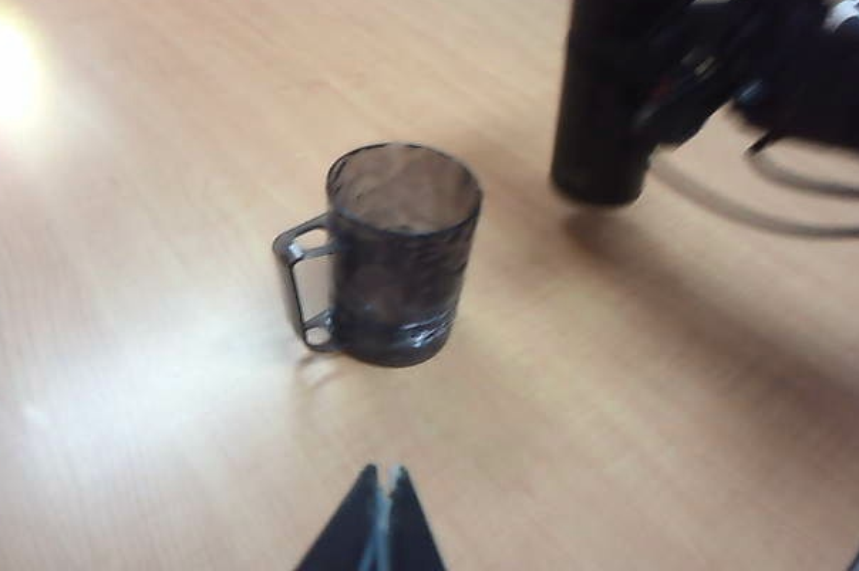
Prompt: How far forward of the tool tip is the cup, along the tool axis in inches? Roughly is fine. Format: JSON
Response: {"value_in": 7}

